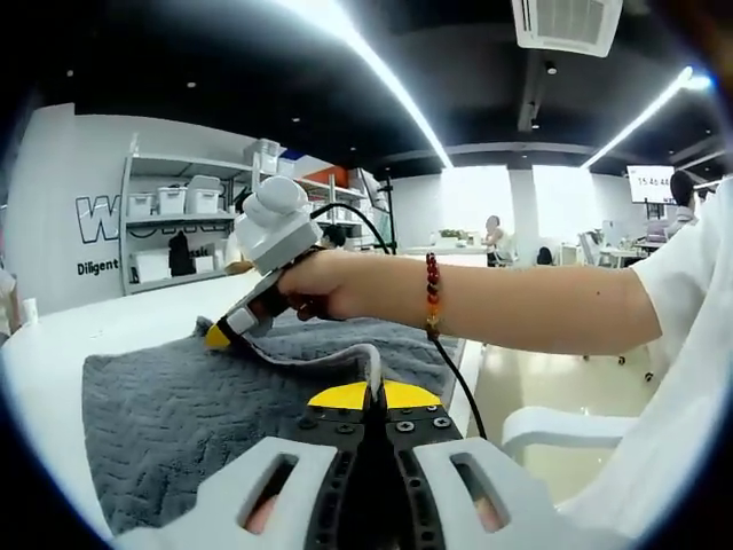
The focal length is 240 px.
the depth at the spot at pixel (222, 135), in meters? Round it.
2.4 m

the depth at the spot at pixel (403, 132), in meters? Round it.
3.6 m

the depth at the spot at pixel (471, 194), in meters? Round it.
4.8 m

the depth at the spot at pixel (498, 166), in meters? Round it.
4.4 m

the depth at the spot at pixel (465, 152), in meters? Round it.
4.4 m

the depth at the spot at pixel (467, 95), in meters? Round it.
2.5 m

